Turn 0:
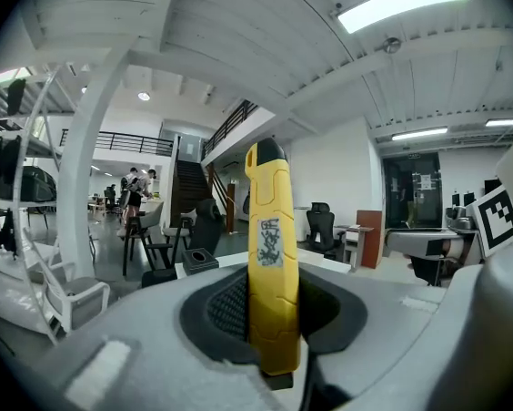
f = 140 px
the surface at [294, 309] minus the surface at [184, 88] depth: -2.75 meters.
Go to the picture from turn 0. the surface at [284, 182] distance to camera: 0.09 meters.
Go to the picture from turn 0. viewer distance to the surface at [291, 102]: 1.83 meters.
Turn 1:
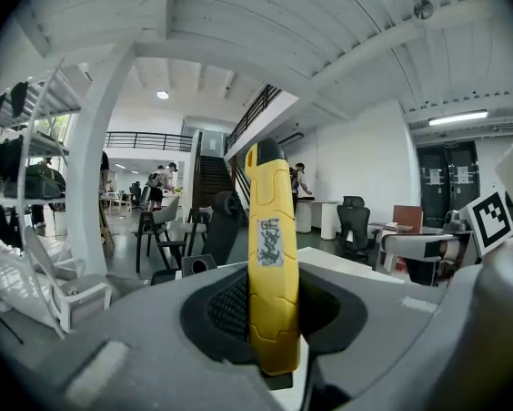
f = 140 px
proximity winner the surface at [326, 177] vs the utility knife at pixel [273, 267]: The utility knife at pixel [273, 267].
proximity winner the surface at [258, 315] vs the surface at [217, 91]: The surface at [258, 315].
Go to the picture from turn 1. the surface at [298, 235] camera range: 2.88 meters.
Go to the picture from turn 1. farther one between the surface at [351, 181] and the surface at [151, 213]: The surface at [351, 181].
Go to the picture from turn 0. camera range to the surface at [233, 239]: 3.21 meters.
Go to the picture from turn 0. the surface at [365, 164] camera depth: 1.99 meters.
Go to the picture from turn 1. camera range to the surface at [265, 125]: 2.63 meters.
